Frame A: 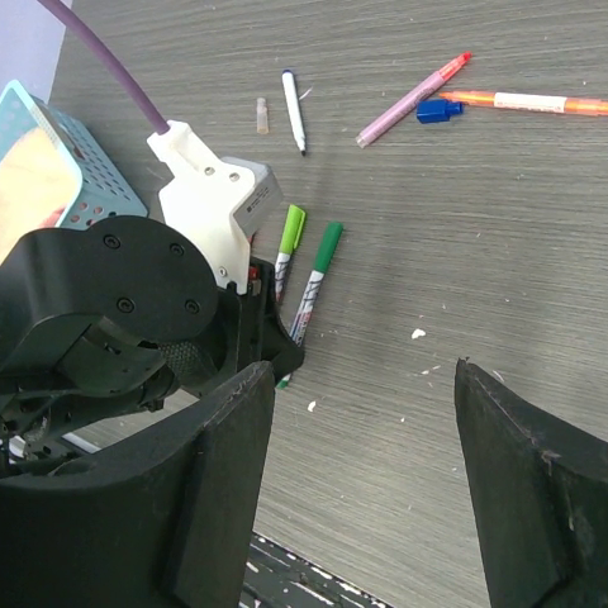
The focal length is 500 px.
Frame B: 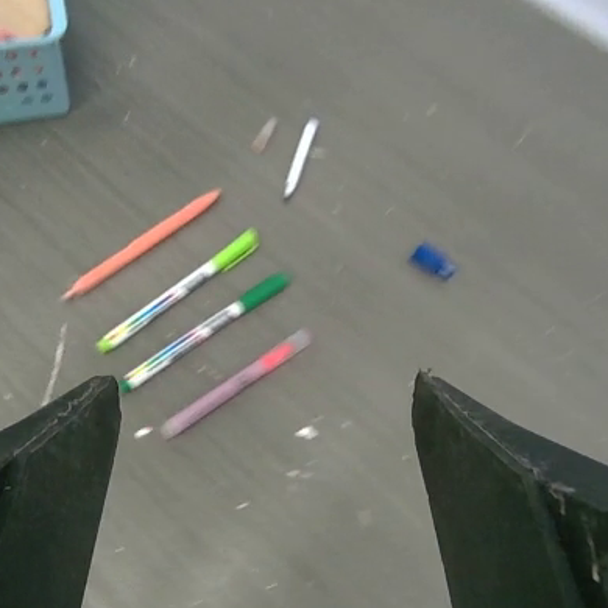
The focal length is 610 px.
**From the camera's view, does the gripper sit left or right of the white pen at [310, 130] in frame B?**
left

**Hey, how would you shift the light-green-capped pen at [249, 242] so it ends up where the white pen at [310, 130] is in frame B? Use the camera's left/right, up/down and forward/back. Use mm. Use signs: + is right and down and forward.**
51, -102, 62

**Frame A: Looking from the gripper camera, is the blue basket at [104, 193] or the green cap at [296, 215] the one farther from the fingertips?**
blue basket

